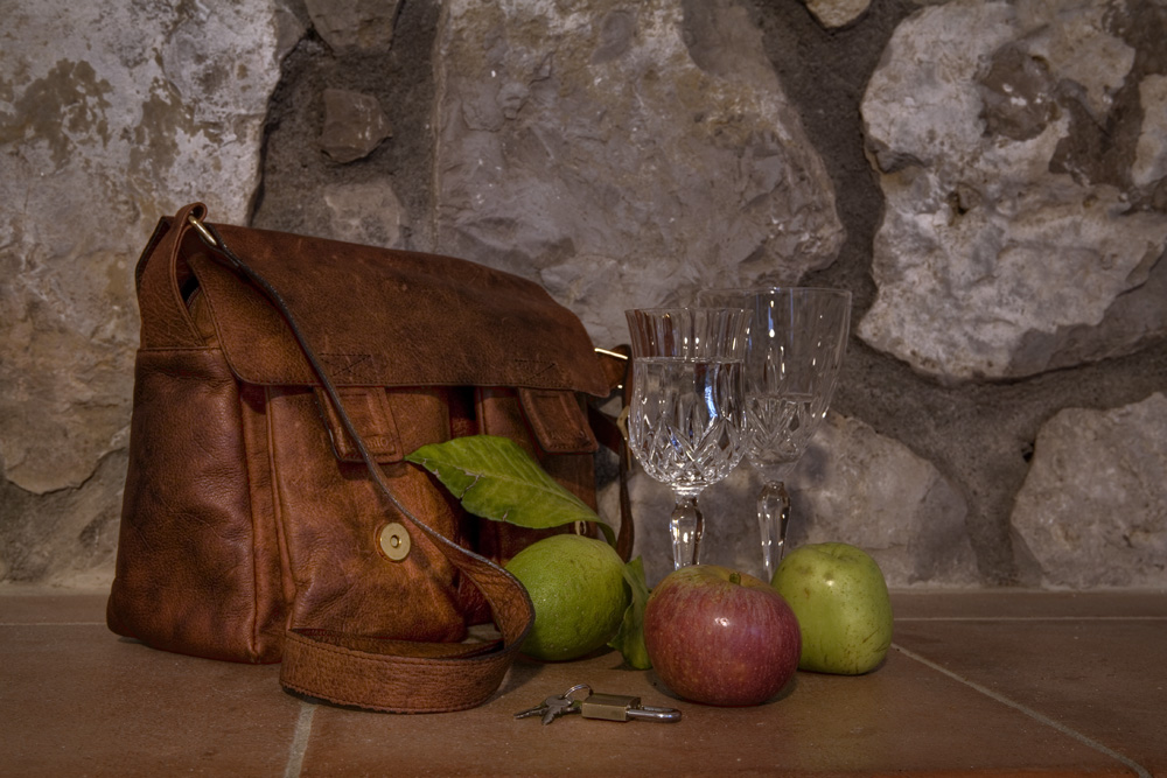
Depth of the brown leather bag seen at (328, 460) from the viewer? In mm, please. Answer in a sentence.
The estimated depth of the brown leather bag seen at (328, 460) from the camera is 789 mm.

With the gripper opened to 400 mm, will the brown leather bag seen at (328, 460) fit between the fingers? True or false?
True

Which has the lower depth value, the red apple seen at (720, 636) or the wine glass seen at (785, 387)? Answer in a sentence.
Looking at the red apple seen at (720, 636) and the wine glass seen at (785, 387), the camera sits closer to the red apple.

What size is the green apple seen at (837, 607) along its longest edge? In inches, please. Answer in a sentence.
The longest measurement of the green apple seen at (837, 607) is around 2.8 in.

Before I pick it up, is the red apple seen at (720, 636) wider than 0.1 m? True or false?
False

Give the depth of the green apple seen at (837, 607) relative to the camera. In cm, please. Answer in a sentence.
Seen from the camera, the green apple seen at (837, 607) lies at a depth of 77.1 cm.

